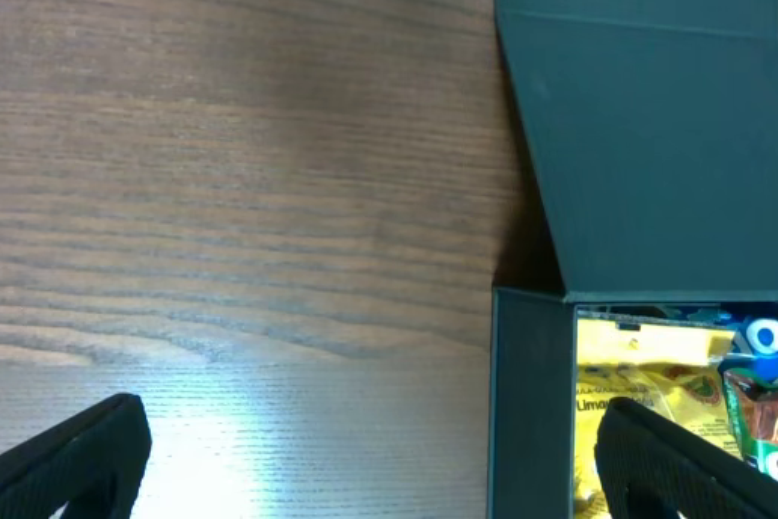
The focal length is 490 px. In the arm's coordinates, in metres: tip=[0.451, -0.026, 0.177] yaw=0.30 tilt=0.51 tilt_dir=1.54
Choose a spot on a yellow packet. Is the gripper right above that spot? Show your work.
Yellow packet: pixel (677, 390)
Spot straight below the gripper: (307, 314)
Error right in the picture ≈ 0.180 m
Error up in the picture ≈ -0.033 m
Picture right, in the arm's axes = (cos(yaw), sin(yaw)) = (cos(0.30), sin(0.30)) = (0.955, 0.296)
Picture up, in the arm's axes = (-sin(yaw), cos(yaw)) = (-0.296, 0.955)
Move = error right * picture right + error up * picture up = 0.180 * (0.955, 0.296) + (-0.033) * (-0.296, 0.955) = (0.182, 0.022) m
Goal = tip + move = (0.451, -0.026) + (0.182, 0.022) = (0.633, -0.004) m
Length of the move = sqrt(0.182^2 + 0.022^2) = 0.183 m
Lined up (within 0.02 m)? 0.183 >= 0.02, so no
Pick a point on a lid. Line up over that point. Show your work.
Lid: pixel (691, 163)
Spot straight below the gripper: (307, 314)
Error right in the picture ≈ 0.197 m
Error up in the picture ≈ 0.083 m
Picture right, in the arm's axes = (cos(yaw), sin(yaw)) = (cos(0.30), sin(0.30)) = (0.955, 0.296)
Picture up, in the arm's axes = (-sin(yaw), cos(yaw)) = (-0.296, 0.955)
Move = error right * picture right + error up * picture up = 0.197 * (0.955, 0.296) + 0.083 * (-0.296, 0.955) = (0.164, 0.138) m
Goal = tip + move = (0.451, -0.026) + (0.164, 0.138) = (0.615, 0.112) m
Length of the move = sqrt(0.164^2 + 0.138^2) = 0.214 m
Lined up already (within 0.02 m)? 0.214 >= 0.02, so no
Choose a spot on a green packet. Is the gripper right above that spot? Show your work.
Green packet: pixel (762, 403)
Spot straight below the gripper: (307, 314)
Error right in the picture ≈ 0.216 m
Error up in the picture ≈ -0.037 m
Picture right, in the arm's axes = (cos(yaw), sin(yaw)) = (cos(0.30), sin(0.30)) = (0.955, 0.296)
Picture up, in the arm's axes = (-sin(yaw), cos(yaw)) = (-0.296, 0.955)
Move = error right * picture right + error up * picture up = 0.216 * (0.955, 0.296) + (-0.037) * (-0.296, 0.955) = (0.217, 0.029) m
Goal = tip + move = (0.451, -0.026) + (0.217, 0.029) = (0.668, 0.003) m
Length of the move = sqrt(0.217^2 + 0.029^2) = 0.219 m
Lined up (within 0.02 m)? 0.219 >= 0.02, so no
